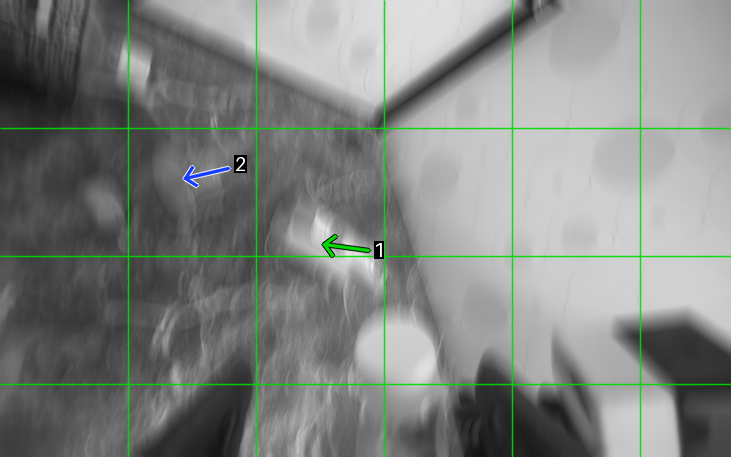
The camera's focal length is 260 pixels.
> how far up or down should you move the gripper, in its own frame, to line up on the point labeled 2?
up 2.5 cm
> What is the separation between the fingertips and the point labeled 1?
approx. 23.9 cm
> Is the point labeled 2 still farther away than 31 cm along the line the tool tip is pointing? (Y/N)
N
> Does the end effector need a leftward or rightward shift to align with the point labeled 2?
left
